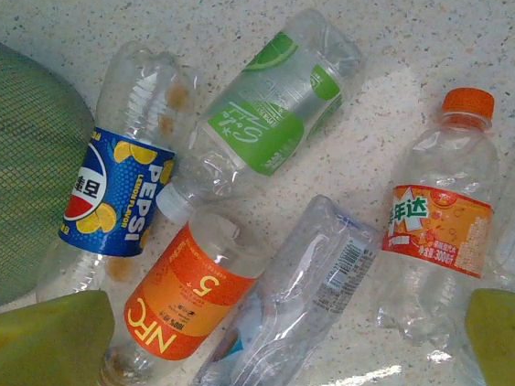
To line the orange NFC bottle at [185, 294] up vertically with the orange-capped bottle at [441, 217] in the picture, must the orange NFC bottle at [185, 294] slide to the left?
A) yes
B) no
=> B
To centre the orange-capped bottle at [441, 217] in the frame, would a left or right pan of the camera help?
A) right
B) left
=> A
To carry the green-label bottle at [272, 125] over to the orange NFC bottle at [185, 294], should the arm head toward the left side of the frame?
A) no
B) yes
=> B
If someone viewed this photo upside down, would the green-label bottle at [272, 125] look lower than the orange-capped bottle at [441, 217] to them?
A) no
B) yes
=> B
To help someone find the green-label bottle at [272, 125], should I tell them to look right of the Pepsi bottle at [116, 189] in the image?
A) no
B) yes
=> B
